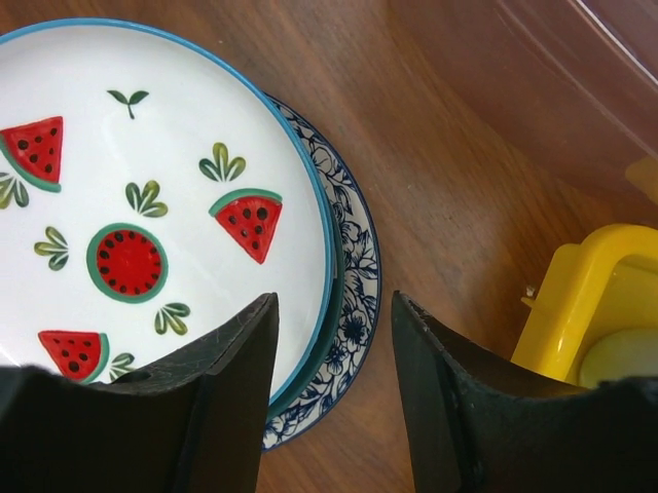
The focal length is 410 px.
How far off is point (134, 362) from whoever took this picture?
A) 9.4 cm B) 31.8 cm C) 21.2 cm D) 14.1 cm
C
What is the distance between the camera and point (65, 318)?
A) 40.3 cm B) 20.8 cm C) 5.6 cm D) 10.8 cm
B
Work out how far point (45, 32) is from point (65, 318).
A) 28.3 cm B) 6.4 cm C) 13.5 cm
C
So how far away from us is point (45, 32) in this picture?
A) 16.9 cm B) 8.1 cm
A
